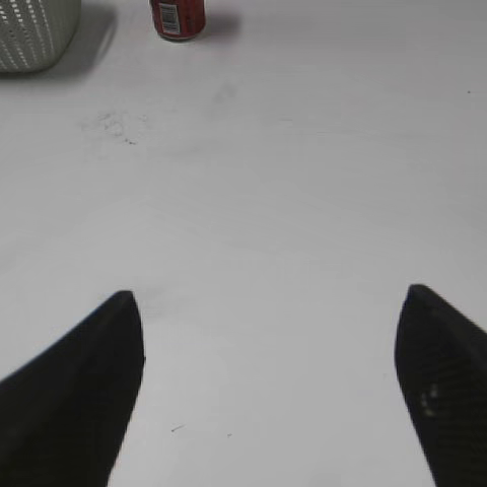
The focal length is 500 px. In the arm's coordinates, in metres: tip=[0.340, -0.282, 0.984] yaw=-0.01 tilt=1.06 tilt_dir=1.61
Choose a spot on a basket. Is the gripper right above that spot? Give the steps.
Basket: at (7, 35)
Spot straight below the gripper: (299, 476)
Gap right in the image: about -0.238 m
Gap up in the image: about 0.347 m
Image right, in the arm's axes = (cos(yaw), sin(yaw)) = (cos(-0.01), sin(-0.01)) = (1.000, -0.010)
Image up, in the arm's axes = (-sin(yaw), cos(yaw)) = (0.010, 1.000)
Move = gap right * image right + gap up * image up = -0.238 * (1.000, -0.010) + 0.347 * (0.010, 1.000) = (-0.235, 0.349) m
Target = tip + move = (0.340, -0.282) + (-0.235, 0.349) = (0.105, 0.067) m
Distance to move = sqrt((-0.235)^2 + 0.349^2) = 0.421 m
Lined up (within 0.02 m)? 0.421 >= 0.02, so no
